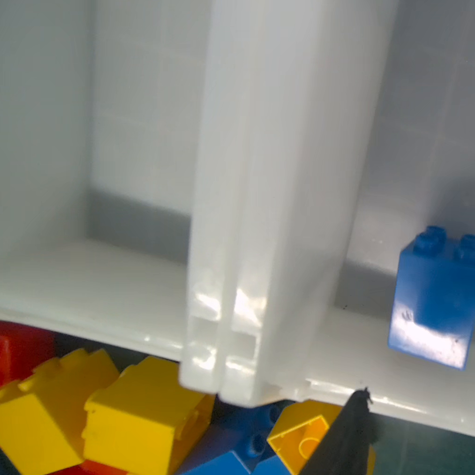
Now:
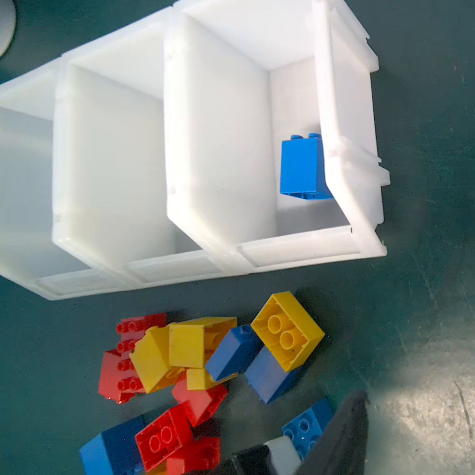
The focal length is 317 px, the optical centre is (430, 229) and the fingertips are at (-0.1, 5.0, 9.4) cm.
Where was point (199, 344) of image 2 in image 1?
[163, 451]
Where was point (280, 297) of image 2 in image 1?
[327, 412]
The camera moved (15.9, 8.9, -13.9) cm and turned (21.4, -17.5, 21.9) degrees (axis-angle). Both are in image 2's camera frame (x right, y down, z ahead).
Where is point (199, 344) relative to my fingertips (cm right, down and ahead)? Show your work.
Match in image 1: (163, 451)
Lens distortion: small
Without the rotation = (163, 451) rotated by (-21.4, 17.5, -21.9) degrees = (359, 732)
Shift in y = 732 - 344 = 388 px
Pixels from centre = 732 - 229 = 503 px
Depth = (focal length * move down - pixels from centre * move ahead) / shift = (317 * 8.9 - 503 * (-13.9)) / 388 = (2821.3 - (-6991.7)) / 388 = 9813 / 388 = 25.3 cm
Right of the camera: about -18.5 cm
Down from the camera: about 8.6 cm
From the fingertips = (right, down, depth) - fingertips = (-18.5, 8.6, 25.3) - (-0.1, 5.0, 9.4) = (-18.4, 3.6, 15.9) cm
Between the fingers? no
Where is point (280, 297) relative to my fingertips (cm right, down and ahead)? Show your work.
Match in image 1: (327, 412)
Lens distortion: small
Without the rotation = (327, 412) rotated by (-21.4, 17.5, -21.9) degrees = (537, 635)
Shift in y = 635 - 297 = 338 px
Pixels from centre = 635 - 229 = 406 px
Depth = (focal length * move down - pixels from centre * move ahead) / shift = (317 * 8.9 - 406 * (-13.9)) / 338 = (2821.3 - (-5643.4)) / 338 = 8464.7 / 338 = 25.0 cm
Right of the camera: about -11.9 cm
Down from the camera: about 5.0 cm
From the fingertips = (right, down, depth) - fingertips = (-11.9, 5.0, 25.0) - (-0.1, 5.0, 9.4) = (-11.8, 0.0, 15.6) cm
Between the fingers? no
